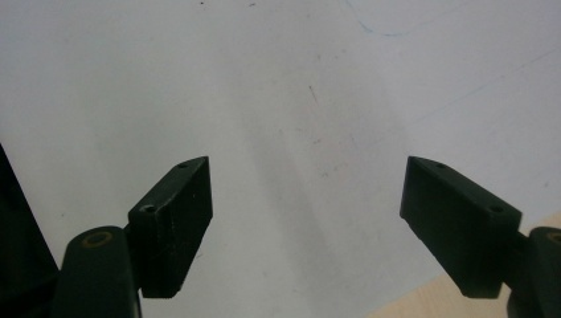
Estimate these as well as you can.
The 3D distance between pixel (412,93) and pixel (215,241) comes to 202 mm.
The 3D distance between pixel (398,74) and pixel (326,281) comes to 180 mm.
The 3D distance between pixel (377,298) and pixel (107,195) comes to 228 mm.
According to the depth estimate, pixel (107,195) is 222 mm from the camera.
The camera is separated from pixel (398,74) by 241 mm.
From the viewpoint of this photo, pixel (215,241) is 224 mm away.
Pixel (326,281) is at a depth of 228 mm.
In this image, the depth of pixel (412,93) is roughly 241 mm.
